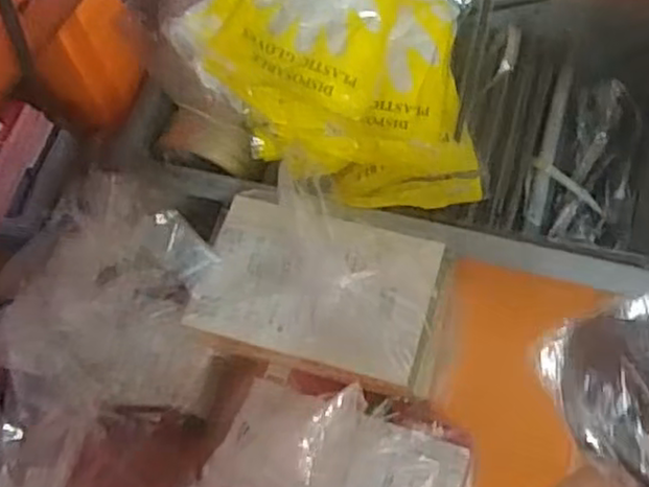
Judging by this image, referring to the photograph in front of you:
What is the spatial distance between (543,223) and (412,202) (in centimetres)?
11.7

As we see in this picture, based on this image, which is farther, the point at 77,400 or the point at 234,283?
the point at 234,283

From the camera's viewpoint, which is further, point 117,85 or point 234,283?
point 117,85

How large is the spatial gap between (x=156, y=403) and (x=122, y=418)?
27mm

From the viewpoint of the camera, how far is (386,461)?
0.543m

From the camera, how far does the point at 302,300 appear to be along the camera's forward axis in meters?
0.546

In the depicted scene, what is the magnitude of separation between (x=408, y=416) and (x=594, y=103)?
0.314 metres

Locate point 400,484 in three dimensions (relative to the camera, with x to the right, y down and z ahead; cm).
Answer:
(5.7, 16.8, 53.7)

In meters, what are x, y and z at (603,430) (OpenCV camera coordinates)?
(0.102, 0.067, 0.264)

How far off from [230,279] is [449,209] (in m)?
0.190

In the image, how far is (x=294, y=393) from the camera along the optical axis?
1.864ft

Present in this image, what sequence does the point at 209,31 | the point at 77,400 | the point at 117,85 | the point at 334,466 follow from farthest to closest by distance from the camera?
the point at 117,85 > the point at 209,31 > the point at 334,466 > the point at 77,400

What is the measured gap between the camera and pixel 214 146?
2.128 feet

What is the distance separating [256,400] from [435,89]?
0.968 ft

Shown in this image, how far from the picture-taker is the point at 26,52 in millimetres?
338

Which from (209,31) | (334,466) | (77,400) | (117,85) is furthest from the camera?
(117,85)

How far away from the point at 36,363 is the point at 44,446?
1.72 inches

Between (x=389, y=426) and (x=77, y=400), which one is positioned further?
(x=389, y=426)

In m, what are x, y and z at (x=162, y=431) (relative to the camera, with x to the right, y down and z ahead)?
(-0.117, 0.136, 0.578)

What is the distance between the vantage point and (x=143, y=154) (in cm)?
67.4

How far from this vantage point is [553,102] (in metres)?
0.617

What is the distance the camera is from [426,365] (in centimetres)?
55.7

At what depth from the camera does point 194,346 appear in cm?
60.7
